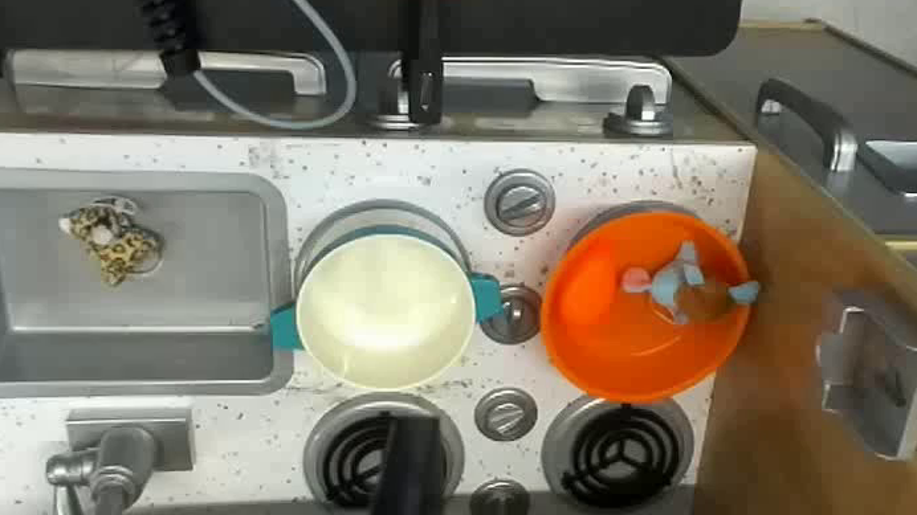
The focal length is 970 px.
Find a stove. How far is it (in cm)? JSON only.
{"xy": [493, 366], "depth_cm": 78.0}
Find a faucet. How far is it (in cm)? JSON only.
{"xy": [121, 481], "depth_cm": 75.1}
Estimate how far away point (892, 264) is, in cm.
55.9
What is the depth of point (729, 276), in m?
0.708
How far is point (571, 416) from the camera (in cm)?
79.8
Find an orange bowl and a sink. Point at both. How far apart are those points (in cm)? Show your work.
Orange bowl: pixel (627, 362), depth ≈ 73.8 cm
Sink: pixel (94, 383), depth ≈ 77.5 cm
Difference across the image ≈ 42.1 cm
Depth difference = 77.5 − 73.8 = 3.7 cm
Total distance = √(difference across the image² + depth difference²) = √(42.1² + 3.7²) = 42.3 cm
